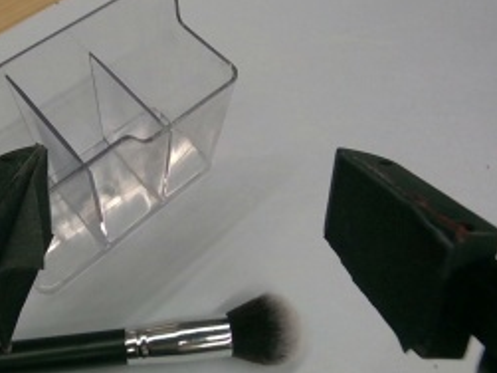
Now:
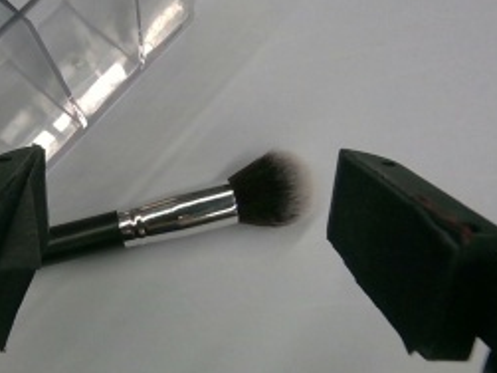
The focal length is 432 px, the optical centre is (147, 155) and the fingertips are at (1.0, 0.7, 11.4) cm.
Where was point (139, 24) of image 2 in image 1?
[166, 171]
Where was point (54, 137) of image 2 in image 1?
[79, 254]
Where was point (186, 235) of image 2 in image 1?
[184, 361]
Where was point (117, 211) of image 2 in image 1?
[125, 329]
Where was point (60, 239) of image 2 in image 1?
[69, 347]
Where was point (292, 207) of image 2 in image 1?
[281, 348]
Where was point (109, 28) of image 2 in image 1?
[143, 174]
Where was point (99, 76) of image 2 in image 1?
[127, 207]
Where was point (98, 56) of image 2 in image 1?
[129, 191]
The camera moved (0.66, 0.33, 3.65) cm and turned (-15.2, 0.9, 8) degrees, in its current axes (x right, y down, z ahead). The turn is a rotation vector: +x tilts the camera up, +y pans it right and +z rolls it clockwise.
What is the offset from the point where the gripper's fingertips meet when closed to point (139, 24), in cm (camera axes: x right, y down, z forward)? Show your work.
Match in image 1: (166, 171)
Lens distortion: small
With the camera's turn undone = (166, 171) rotated by (15.2, -0.9, -8) degrees = (154, 53)
Disparity in y = 53 − 24 = 29 px
Pixels from centre = 53 − 155 = -102 px
Depth = (focal length × move down − pixels from centre × move ahead) / disparity = (432 × 0.33 − (-102) × 3.65) / 29 = (142.56 − (-372.3)) / 29 = 514.86 / 29 = 17.8 cm
Right of the camera = (x − centre x) × depth / focal length = (139 − 147) × 17.8 / 432 = -0.3 cm
Down from the camera = (y − centre y) × depth / focal length = (24 − 155) × 17.8 / 432 = -5.4 cm
Offset = (right, down, depth) − fingertips = (-0.3, -5.4, 17.8) − (1.0, 0.7, 11.4) = (-1.3, -6.1, 6.4) cm
Would closing now pinch that exact spot? no
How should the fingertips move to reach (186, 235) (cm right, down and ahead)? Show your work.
Match in image 1: (184, 361)
Lens distortion: small
With the camera's turn undone = (184, 361) rotated by (15.2, -0.9, -8) degrees = (193, 228)
Disparity in x = 193 − 186 = 7 px, too small to triangulate
Estimated depth ≈ 19.7 cm
Right of the camera = (x − centre x) × depth / focal length = (186 − 147) × 19.7 / 432 = 1.8 cm
Down from the camera = (y − centre y) × depth / focal length = (235 − 155) × 19.7 / 432 = 3.6 cm
Offset = (right, down, depth) − fingertips = (1.8, 3.6, 19.7) − (1.0, 0.7, 11.4) = (0.8, 2.9, 8.3) cm
Would closing now pinch that exact spot? no
